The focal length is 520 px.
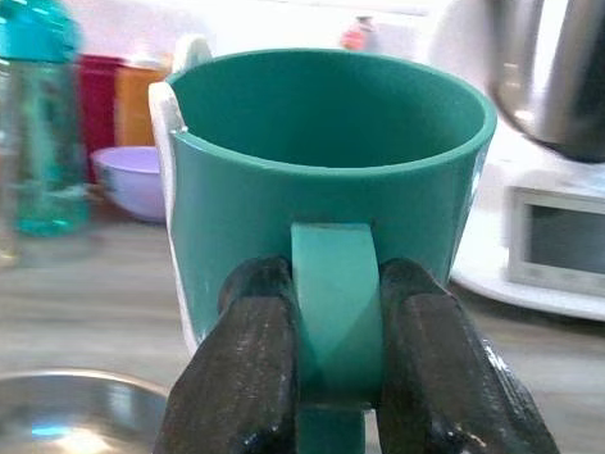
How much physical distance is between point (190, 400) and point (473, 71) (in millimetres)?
511

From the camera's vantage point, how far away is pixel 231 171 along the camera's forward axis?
0.092 m

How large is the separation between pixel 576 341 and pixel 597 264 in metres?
0.067

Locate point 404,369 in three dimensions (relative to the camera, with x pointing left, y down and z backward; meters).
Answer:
(-0.013, 0.018, -0.064)

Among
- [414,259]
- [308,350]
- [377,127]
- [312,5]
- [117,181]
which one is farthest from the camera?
[312,5]

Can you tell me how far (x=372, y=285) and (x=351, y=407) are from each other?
1.9 centimetres

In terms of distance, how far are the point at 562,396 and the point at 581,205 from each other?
184 mm

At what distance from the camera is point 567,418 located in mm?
294

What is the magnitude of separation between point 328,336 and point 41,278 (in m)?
0.383

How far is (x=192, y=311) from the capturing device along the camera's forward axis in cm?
13.1

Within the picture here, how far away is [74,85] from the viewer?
47.9 cm

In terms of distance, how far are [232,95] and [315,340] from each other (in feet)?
0.317

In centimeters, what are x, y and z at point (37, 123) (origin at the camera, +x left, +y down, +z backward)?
(22.7, -8.8, -43.8)

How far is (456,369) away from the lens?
62 mm

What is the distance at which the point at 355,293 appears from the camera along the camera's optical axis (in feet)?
0.268

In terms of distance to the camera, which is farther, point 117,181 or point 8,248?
point 117,181

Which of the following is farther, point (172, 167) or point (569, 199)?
point (569, 199)

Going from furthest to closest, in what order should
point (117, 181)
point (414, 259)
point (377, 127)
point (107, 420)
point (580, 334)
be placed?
point (117, 181) > point (580, 334) > point (107, 420) > point (377, 127) > point (414, 259)

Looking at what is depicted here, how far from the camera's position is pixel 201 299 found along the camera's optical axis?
0.408 feet

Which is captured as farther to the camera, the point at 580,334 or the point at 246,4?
the point at 246,4

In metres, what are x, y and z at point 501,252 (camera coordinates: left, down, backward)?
(-0.159, 0.020, -0.423)

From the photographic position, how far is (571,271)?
16.19 inches

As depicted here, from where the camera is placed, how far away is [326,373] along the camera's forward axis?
0.248 ft
